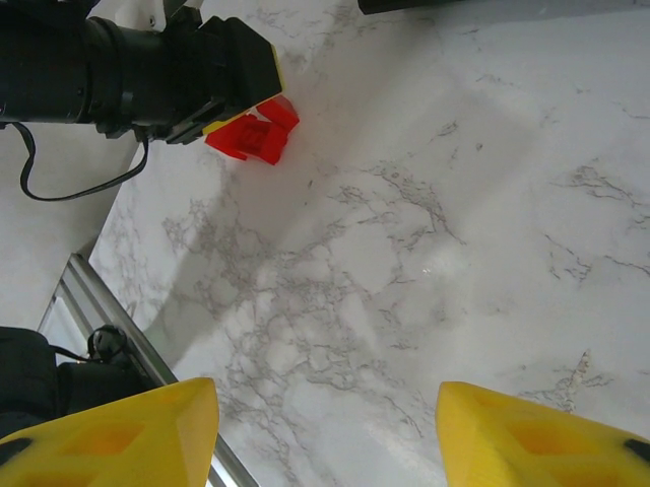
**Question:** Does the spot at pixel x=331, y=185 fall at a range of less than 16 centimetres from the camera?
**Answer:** no

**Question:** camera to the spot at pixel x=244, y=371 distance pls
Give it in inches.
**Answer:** 12.4

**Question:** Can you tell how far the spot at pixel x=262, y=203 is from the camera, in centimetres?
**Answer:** 35.8

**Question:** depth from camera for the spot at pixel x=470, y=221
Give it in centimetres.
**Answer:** 23.2

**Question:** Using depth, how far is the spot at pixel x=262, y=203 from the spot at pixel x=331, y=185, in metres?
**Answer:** 0.078

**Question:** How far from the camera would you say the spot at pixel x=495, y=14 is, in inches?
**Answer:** 10.1

